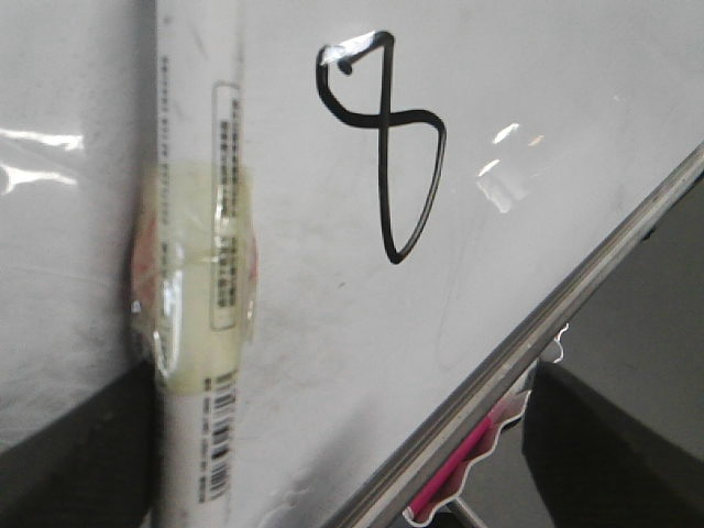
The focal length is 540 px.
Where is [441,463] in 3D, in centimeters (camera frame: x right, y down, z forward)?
(3.2, 8.1, 19.9)

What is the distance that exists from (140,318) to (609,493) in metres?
0.09

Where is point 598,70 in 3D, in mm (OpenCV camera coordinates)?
(105, -73, 234)

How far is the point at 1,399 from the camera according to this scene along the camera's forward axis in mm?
91

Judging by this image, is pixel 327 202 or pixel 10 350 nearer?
pixel 10 350

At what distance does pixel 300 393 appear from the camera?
14.2 cm

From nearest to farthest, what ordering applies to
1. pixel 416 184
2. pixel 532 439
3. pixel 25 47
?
pixel 25 47 < pixel 532 439 < pixel 416 184

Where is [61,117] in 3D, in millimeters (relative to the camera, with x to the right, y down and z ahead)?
(-47, -20, 89)

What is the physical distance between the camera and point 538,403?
0.11 meters

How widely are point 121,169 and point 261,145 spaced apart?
0.03 m

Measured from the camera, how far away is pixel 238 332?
99 millimetres

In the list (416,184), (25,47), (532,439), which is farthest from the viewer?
(416,184)

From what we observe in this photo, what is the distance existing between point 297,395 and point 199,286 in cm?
6.1

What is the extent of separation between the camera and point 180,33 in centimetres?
8.2

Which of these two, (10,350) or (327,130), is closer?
(10,350)

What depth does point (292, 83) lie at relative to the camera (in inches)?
4.57

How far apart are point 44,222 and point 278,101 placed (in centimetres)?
5.0

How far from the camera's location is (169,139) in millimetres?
86

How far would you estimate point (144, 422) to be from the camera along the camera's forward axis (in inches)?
3.85

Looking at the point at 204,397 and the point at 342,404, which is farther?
the point at 342,404

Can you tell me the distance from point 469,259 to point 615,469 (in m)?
0.12

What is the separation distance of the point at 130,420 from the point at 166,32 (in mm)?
63

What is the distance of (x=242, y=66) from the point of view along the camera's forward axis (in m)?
0.11
